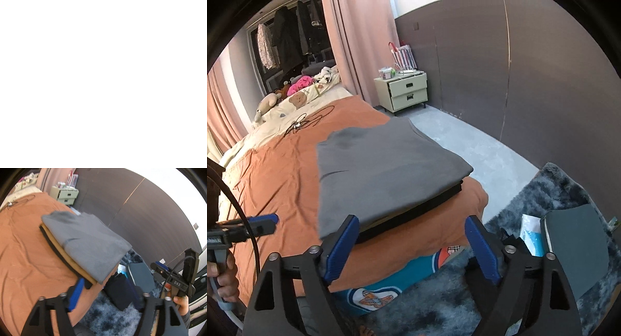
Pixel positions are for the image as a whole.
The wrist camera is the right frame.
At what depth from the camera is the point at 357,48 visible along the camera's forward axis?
125.1cm

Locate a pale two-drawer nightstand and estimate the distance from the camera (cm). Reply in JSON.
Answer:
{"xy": [406, 91], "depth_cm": 151.6}

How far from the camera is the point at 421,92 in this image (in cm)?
161.1

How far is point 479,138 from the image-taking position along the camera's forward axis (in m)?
1.322

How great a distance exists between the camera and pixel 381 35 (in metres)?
1.296

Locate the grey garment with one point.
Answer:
[385,170]

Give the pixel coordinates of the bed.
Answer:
(279, 181)

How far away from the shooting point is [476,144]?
4.205ft

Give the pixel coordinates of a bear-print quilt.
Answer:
(310, 97)

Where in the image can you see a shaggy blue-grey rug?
(564, 186)

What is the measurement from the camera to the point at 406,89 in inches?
59.43

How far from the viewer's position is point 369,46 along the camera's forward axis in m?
1.311
